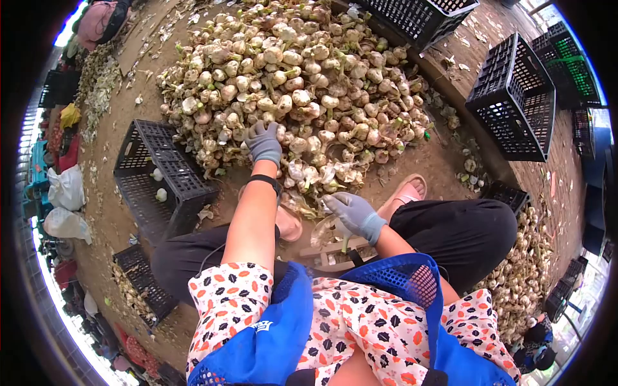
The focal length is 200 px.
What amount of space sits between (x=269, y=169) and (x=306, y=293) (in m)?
0.331

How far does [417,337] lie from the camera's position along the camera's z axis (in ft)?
0.486

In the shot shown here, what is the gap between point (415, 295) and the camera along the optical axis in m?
0.261

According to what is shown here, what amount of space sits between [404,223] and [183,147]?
857mm

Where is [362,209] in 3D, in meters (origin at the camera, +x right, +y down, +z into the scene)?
(0.081, 0.027, 0.360)

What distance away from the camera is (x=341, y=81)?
521mm

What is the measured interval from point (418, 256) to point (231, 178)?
674 mm

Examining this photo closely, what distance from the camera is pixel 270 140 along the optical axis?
19.98 inches

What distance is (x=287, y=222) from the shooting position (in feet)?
2.126

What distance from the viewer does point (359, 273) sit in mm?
321

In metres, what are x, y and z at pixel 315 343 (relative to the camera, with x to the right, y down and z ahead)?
(-0.003, 0.152, 0.160)

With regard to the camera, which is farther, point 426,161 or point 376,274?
point 426,161

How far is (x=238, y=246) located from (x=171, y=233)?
424 millimetres

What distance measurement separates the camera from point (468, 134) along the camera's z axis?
632 millimetres

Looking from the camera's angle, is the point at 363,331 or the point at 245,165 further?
the point at 245,165

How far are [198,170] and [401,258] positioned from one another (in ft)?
2.497

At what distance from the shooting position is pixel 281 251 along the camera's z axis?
0.748m

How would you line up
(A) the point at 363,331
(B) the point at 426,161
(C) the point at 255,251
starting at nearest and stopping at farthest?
(A) the point at 363,331 → (C) the point at 255,251 → (B) the point at 426,161

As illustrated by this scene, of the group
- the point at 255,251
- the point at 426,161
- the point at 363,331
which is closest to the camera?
the point at 363,331

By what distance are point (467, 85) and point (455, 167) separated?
34.2cm

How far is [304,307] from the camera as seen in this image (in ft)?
0.634

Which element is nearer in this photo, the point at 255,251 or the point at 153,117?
the point at 255,251

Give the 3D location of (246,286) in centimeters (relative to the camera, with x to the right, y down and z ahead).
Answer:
(-9.4, 12.1, 23.0)
